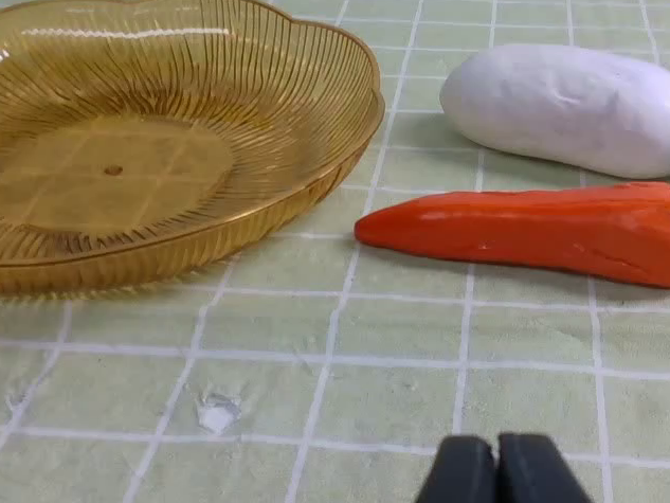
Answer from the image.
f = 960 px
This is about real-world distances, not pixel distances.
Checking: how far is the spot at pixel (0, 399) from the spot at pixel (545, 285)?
199 mm.

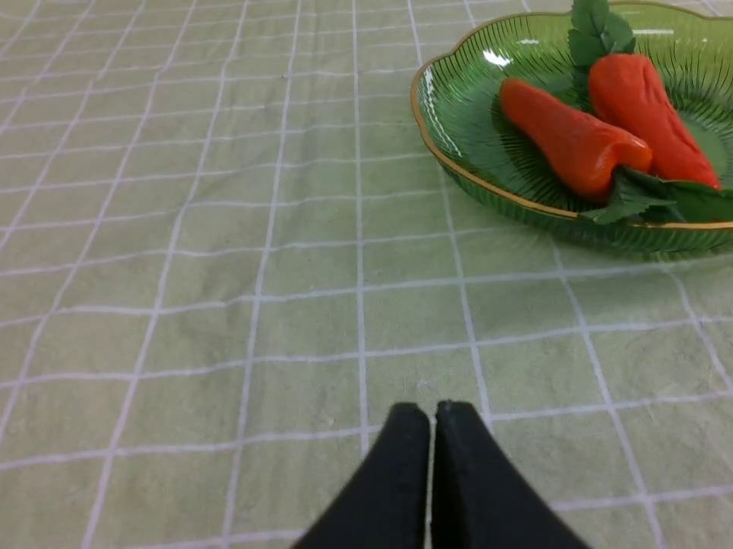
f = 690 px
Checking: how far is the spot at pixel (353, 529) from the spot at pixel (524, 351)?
218 mm.

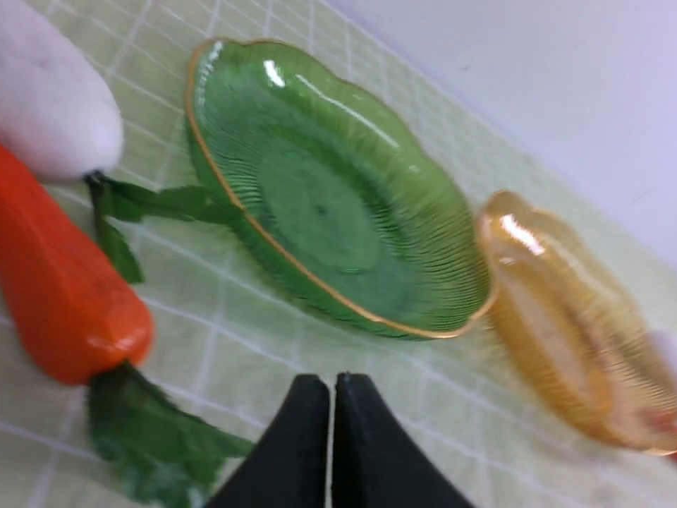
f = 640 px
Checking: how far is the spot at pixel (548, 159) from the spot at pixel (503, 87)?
131 mm.

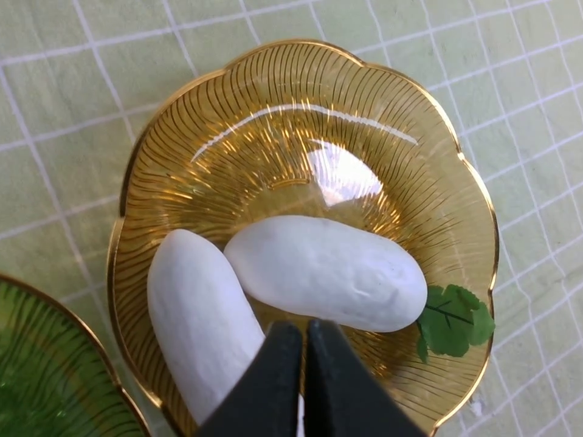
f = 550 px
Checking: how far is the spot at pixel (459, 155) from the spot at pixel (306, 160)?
106 mm.

